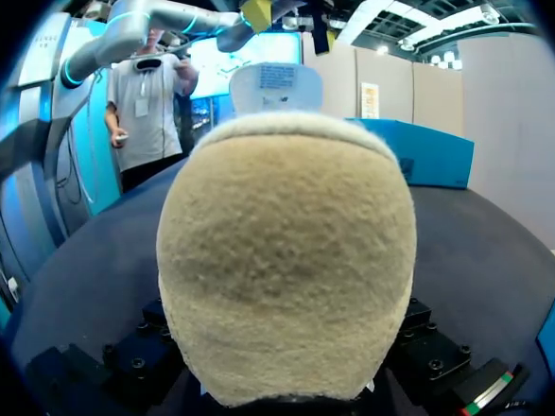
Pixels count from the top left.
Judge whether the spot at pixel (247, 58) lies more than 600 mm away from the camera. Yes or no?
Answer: yes
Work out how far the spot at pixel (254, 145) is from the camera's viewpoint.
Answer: The range from the camera to the spot at pixel (254, 145) is 4.7 cm.
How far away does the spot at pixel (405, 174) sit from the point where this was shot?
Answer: Seen from the camera, the spot at pixel (405, 174) lies at a depth of 37.1 cm.
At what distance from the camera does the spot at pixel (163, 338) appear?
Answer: The camera is separated from the spot at pixel (163, 338) by 5.5 cm.
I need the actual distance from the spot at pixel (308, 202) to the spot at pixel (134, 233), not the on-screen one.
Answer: Straight-line distance, the spot at pixel (308, 202) to the spot at pixel (134, 233): 28.9 cm.
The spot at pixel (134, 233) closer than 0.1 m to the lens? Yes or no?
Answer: no
